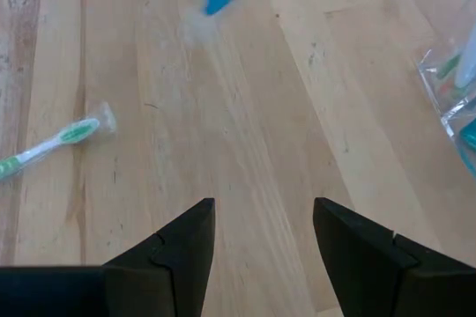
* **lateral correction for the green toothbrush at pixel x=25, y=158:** Left
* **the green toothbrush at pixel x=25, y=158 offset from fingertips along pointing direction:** 11 centimeters
